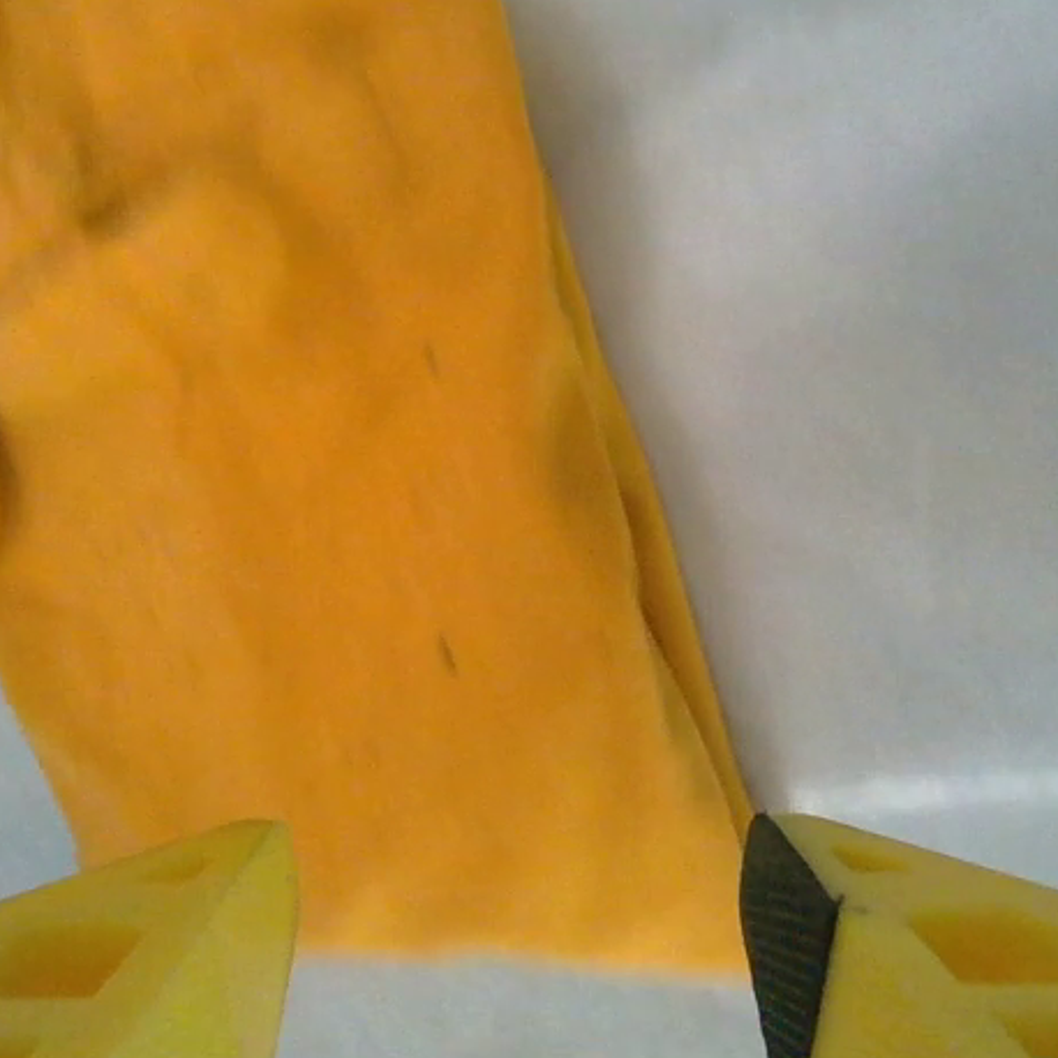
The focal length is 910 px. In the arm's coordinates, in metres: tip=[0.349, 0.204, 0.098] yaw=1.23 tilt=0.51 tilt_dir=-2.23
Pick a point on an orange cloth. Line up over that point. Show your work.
Orange cloth: pixel (262, 444)
Spot straight below the gripper: (736, 586)
Error right in the picture ≈ -0.107 m
Error up in the picture ≈ 0.018 m
Picture right, in the arm's axes = (cos(yaw), sin(yaw)) = (cos(1.23), sin(1.23)) = (0.334, 0.942)
Picture up, in the arm's axes = (-sin(yaw), cos(yaw)) = (-0.942, 0.334)
Move = error right × picture right + error up × picture up = -0.107 × (0.334, 0.942) + 0.018 × (-0.942, 0.334) = (-0.053, -0.095) m
Goal = tip + move = (0.349, 0.204) + (-0.053, -0.095) = (0.296, 0.109) m
Distance to move = √((-0.053)² + (-0.095)²) = 0.109 m
Already lined up (within 0.02 m)? 0.109 ≥ 0.02, so no
